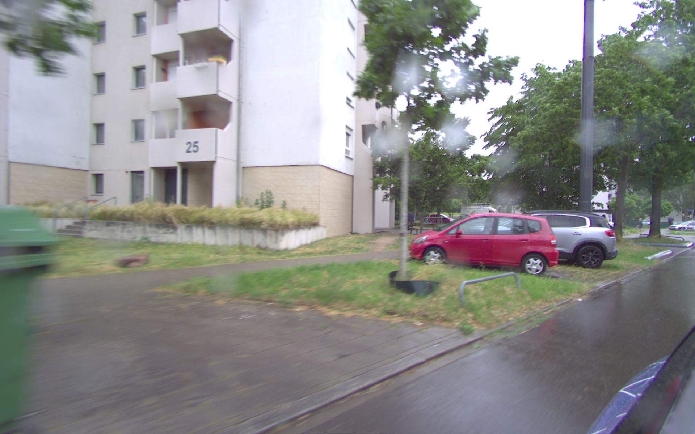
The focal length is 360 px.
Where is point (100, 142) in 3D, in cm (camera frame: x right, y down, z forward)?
(-1325, -372, 1965)

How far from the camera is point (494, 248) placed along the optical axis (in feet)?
30.2

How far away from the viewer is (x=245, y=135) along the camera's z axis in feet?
53.8

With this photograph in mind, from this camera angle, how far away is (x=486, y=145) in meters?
27.7

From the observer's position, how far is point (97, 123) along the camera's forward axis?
19.6 meters

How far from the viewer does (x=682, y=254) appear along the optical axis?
51.8ft

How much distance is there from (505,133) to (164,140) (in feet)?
75.0

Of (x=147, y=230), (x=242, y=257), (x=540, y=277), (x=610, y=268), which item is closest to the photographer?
(x=540, y=277)

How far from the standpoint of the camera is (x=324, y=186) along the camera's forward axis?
51.3 feet

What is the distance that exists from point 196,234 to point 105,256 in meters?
3.50

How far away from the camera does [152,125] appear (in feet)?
57.6

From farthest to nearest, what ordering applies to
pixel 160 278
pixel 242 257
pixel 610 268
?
pixel 610 268 > pixel 242 257 > pixel 160 278

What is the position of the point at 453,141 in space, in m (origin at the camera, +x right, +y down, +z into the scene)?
(5.35, -3.33, 17.43)

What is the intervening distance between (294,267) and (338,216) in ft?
32.6

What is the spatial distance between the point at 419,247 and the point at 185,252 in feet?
20.4

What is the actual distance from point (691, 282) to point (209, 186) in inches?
680

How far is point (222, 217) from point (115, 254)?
3.76 meters

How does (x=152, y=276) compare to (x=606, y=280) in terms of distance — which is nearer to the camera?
(x=152, y=276)

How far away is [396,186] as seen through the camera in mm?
17747

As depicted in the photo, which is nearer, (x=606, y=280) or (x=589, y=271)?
(x=606, y=280)

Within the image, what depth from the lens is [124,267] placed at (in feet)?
25.6

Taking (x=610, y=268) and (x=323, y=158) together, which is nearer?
(x=610, y=268)

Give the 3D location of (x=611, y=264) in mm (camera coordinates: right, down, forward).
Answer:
(8384, 1564, 11201)
